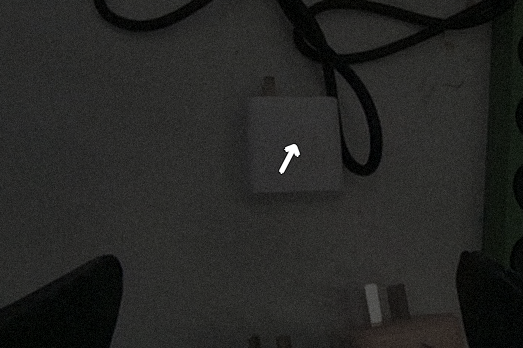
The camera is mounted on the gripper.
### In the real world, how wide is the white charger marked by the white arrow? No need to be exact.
5 cm

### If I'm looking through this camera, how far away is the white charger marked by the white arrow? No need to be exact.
32 cm

